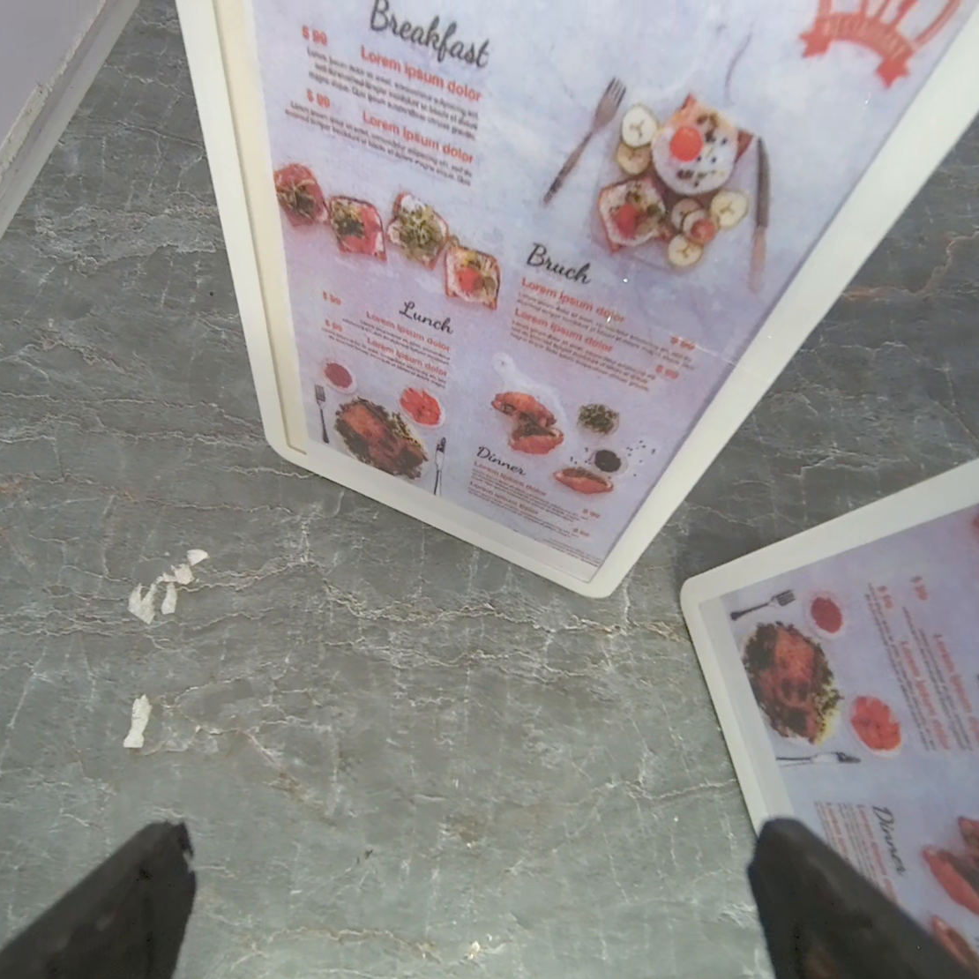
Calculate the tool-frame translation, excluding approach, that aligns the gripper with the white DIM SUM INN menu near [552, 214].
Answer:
right 2 centimetres, up 9 centimetres
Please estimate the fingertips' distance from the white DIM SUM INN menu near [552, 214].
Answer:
13 centimetres
